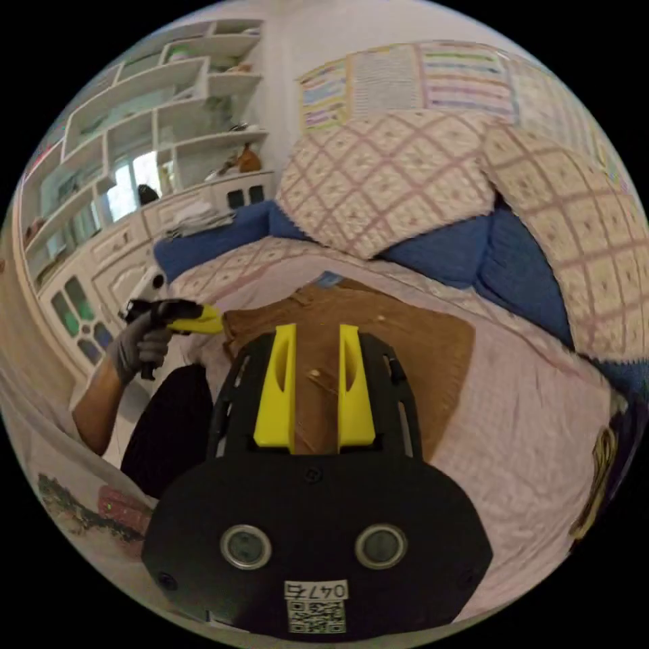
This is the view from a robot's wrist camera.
Input: How far off is pixel (364, 324) from whoever took this picture?
Output: 0.369 m
Input: Please report the distance between the lens and pixel (272, 270).
Output: 0.685 m
Input: Depth-wise, pixel (198, 346) or pixel (279, 240): which comes first?
Output: Pixel (198, 346)
Input: Distance of pixel (442, 421) relative to pixel (279, 240)?
Output: 1.102 m
Input: Would you say pixel (480, 405) or pixel (274, 169) is farther from the camera?
Output: Pixel (274, 169)
Input: Is pixel (442, 421) more distant from the camera than 0.16 m?
Output: Yes
